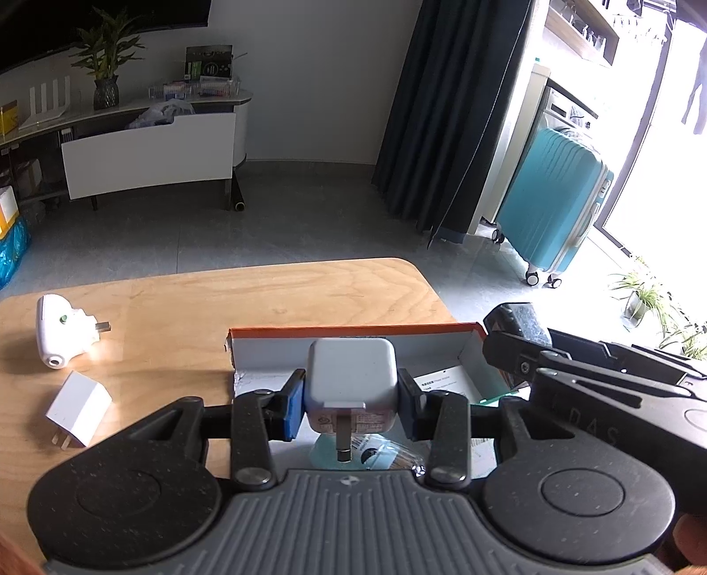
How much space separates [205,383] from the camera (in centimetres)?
24.1

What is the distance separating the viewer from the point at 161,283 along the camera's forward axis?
0.307 m

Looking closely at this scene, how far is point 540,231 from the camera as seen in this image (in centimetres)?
113.3

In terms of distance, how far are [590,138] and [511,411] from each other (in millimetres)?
1999

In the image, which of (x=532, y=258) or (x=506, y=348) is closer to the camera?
(x=506, y=348)

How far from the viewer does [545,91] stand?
1075mm

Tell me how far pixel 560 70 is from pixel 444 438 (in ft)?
8.282

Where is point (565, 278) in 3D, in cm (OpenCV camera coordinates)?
(100.7, -13.3, 136.7)

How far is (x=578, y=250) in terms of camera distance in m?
1.115

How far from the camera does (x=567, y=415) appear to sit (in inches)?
3.21

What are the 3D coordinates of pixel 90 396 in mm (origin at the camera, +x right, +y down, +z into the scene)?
(-192, 65, 177)

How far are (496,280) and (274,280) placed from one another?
1034 millimetres

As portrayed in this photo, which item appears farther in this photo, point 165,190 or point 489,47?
point 165,190

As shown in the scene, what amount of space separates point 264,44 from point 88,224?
0.954 m

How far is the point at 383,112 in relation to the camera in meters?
1.341

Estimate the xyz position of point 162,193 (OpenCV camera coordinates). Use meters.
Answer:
(-0.774, -0.452, 1.118)

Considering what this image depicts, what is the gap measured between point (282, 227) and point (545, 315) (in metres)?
1.009

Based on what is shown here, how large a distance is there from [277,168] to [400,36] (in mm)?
830

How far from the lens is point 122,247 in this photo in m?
0.859

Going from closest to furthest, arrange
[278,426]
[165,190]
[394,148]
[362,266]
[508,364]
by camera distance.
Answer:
1. [278,426]
2. [508,364]
3. [362,266]
4. [165,190]
5. [394,148]

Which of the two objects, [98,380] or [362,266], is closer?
[98,380]

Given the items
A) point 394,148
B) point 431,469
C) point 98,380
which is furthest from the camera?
point 394,148

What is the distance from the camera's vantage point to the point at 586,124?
4.101 ft
